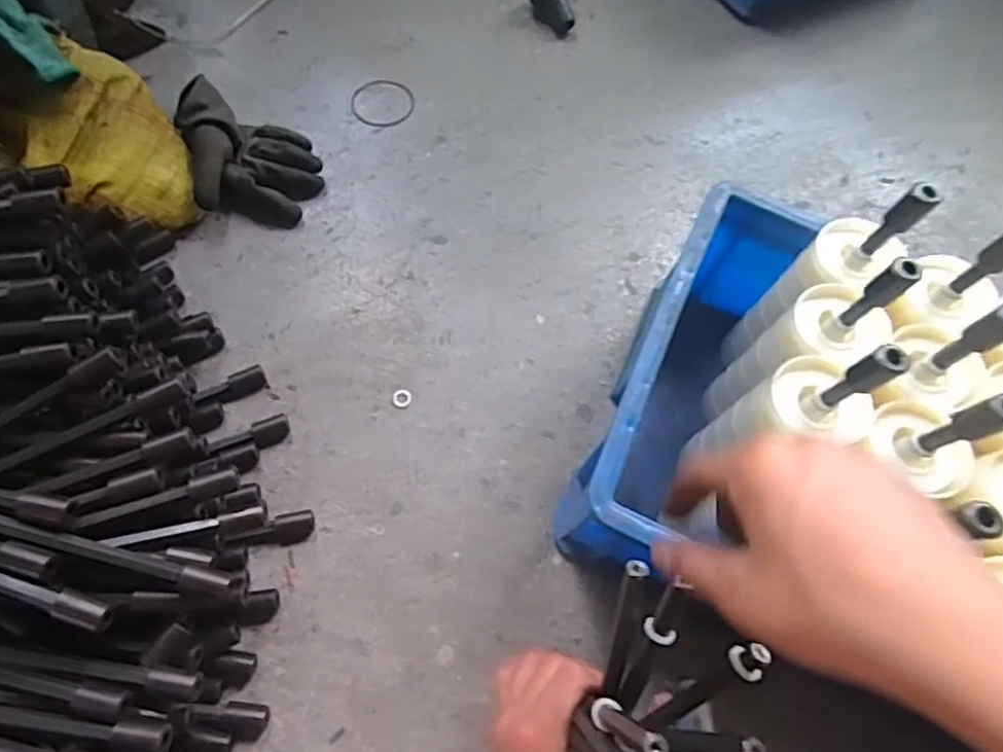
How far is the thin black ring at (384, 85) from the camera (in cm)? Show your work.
Endpoints: (349, 103), (416, 103)
Actual size ~ 7.7 cm
Apparent size = 416 - 349 = 67 px
Focal length ~ 620 px
Depth = focal length * actual size / apparent size = 620 * 7.7 / 67 = 71.3 cm
